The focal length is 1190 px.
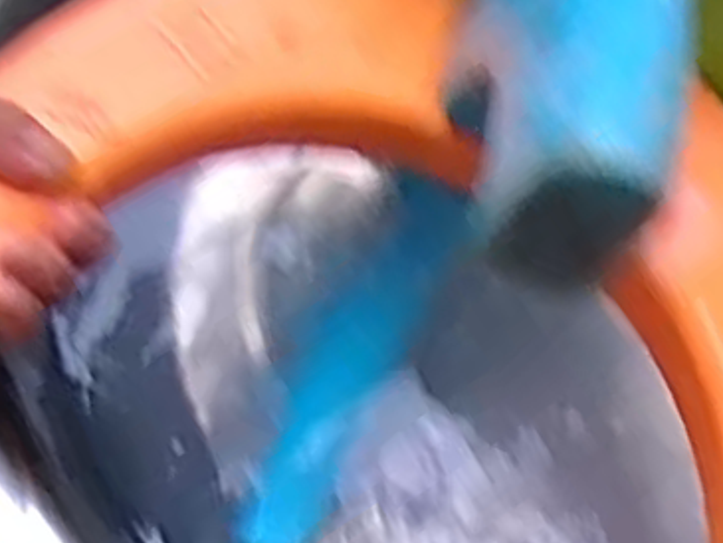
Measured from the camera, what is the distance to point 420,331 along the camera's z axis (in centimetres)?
48.2

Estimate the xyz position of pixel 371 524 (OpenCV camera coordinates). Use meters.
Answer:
(0.004, 0.102, 0.484)

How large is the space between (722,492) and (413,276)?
14.8 centimetres

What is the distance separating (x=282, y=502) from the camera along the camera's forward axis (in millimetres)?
484

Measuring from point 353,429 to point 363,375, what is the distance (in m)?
0.022

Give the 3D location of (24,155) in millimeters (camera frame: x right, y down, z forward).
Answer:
(-100, -35, 361)

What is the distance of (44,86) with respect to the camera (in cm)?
39.2

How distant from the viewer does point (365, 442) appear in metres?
0.486

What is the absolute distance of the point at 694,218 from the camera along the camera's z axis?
423 millimetres

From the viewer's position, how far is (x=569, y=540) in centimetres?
48.3

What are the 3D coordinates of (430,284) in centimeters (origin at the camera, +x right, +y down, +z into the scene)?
(2.8, 0.5, 47.6)

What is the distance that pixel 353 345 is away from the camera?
1.582ft

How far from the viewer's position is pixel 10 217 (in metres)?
0.357

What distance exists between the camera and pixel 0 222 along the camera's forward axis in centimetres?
35.6
